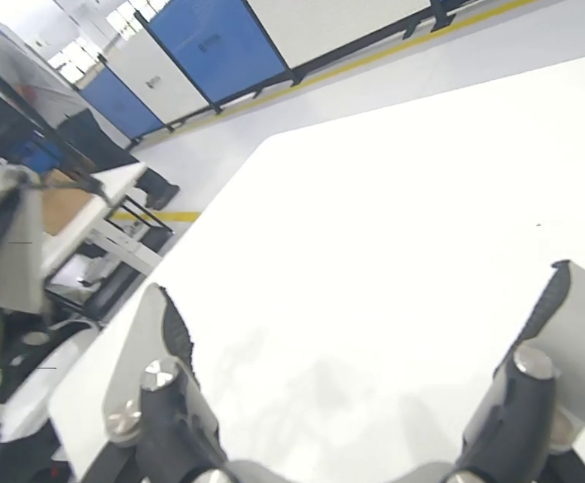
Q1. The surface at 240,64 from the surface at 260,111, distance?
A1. Best guess: 51 cm.

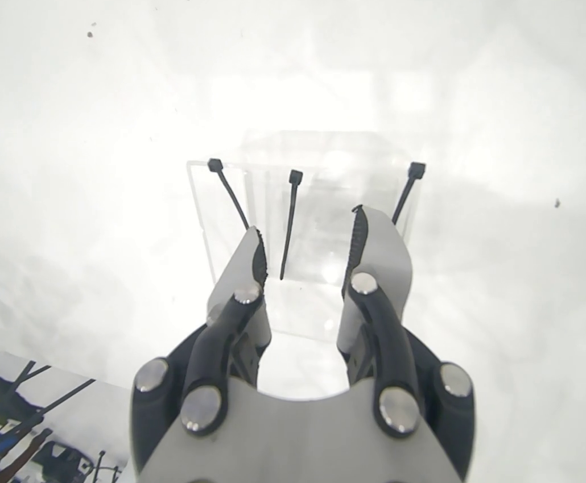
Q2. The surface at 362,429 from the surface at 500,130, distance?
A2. Best guess: 13 cm.

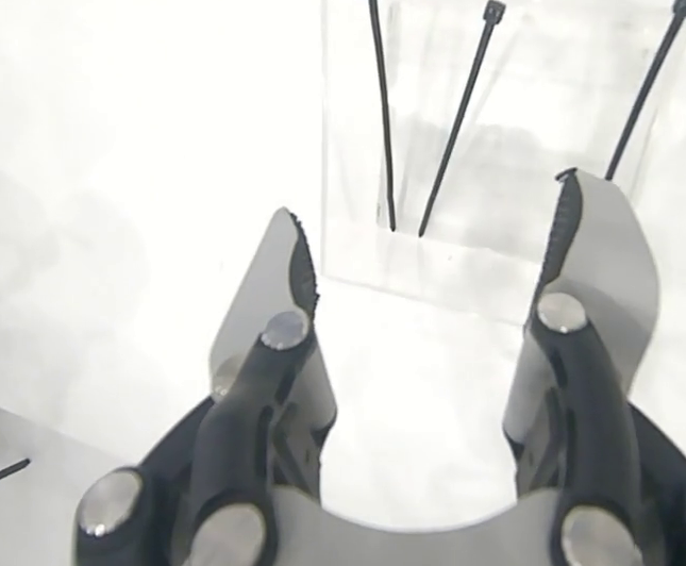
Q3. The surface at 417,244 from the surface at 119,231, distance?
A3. Best guess: 16 cm.

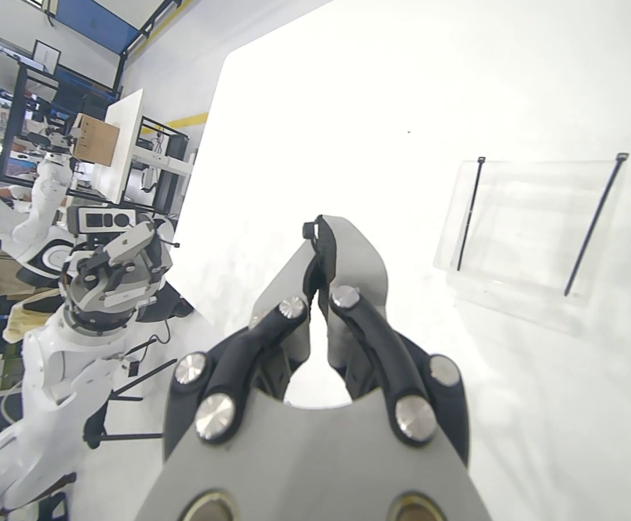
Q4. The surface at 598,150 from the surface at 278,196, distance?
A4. Best guess: 35 cm.

